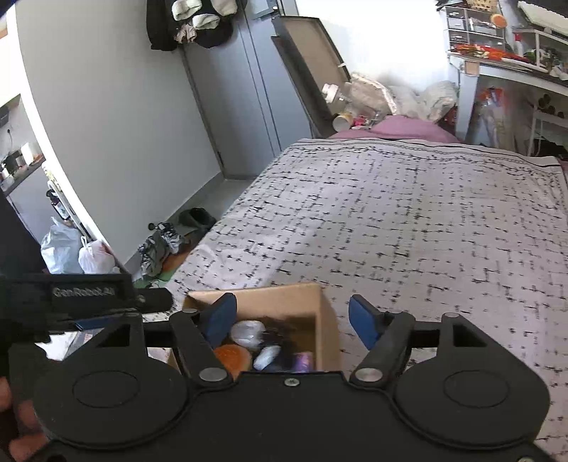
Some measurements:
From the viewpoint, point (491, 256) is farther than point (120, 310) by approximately 7.5 inches.
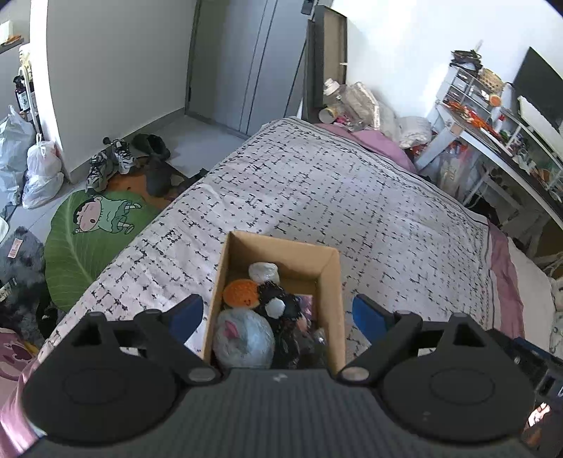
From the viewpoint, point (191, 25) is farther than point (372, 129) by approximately 11.3 inches.
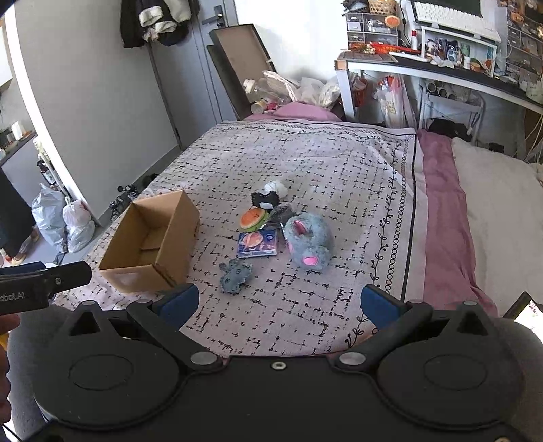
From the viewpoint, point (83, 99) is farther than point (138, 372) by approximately 39.6 inches.
